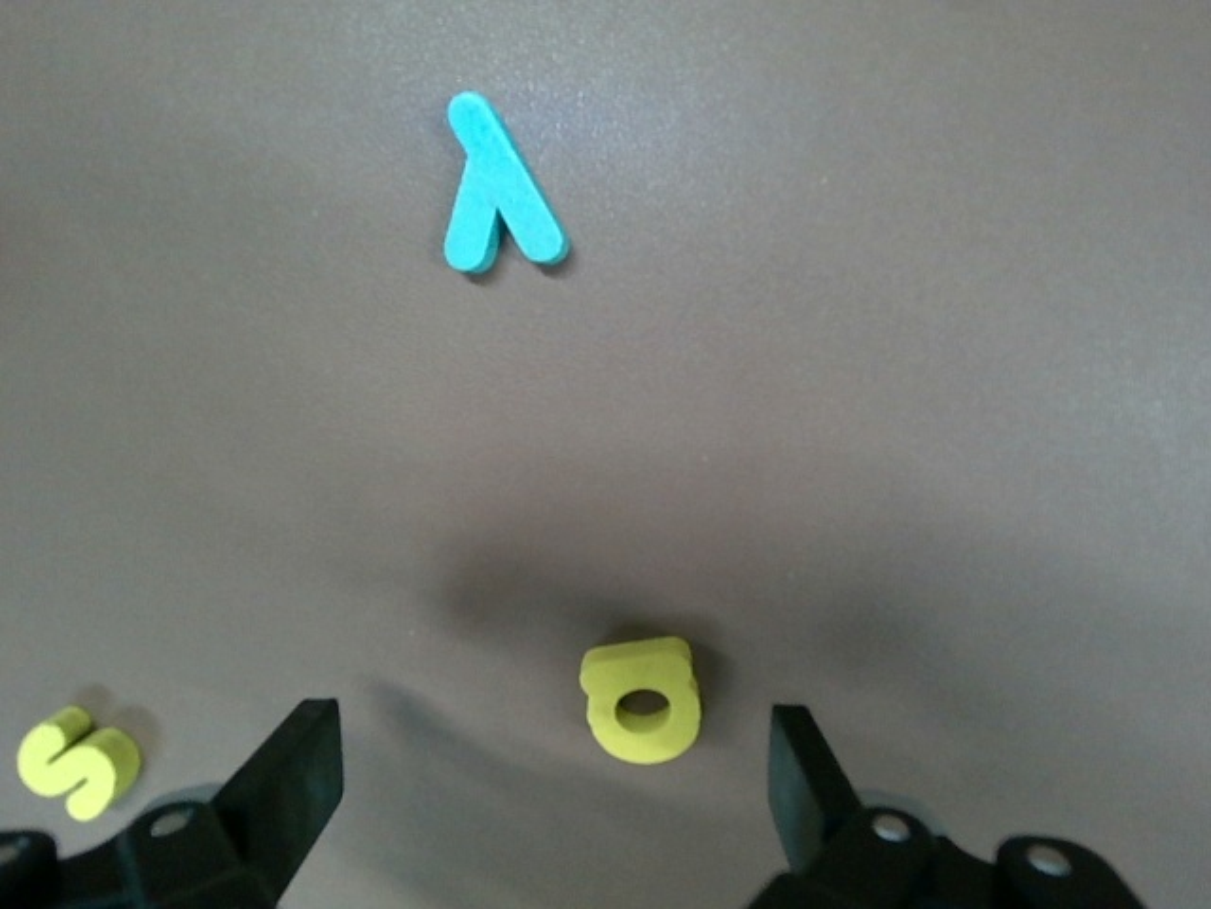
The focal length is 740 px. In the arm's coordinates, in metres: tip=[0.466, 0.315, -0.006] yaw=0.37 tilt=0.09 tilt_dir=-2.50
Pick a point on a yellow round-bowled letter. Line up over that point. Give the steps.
Yellow round-bowled letter: at (644, 703)
Spot straight below the gripper: (563, 720)
Gap right in the image ~ 0.018 m
Gap up in the image ~ 0.006 m
Image right, in the arm's axes = (cos(yaw), sin(yaw)) = (cos(0.37), sin(0.37)) = (0.932, 0.362)
Image up, in the arm's axes = (-sin(yaw), cos(yaw)) = (-0.362, 0.932)
Move = gap right * image right + gap up * image up = 0.018 * (0.932, 0.362) + 0.006 * (-0.362, 0.932) = (0.015, 0.012) m
Target = tip + move = (0.466, 0.315) + (0.015, 0.012) = (0.481, 0.327) m
Length of the move = sqrt(0.015**2 + 0.012**2) = 0.019 m
Lined up to begin with (within 0.02 m)? 0.019 < 0.02, so yes
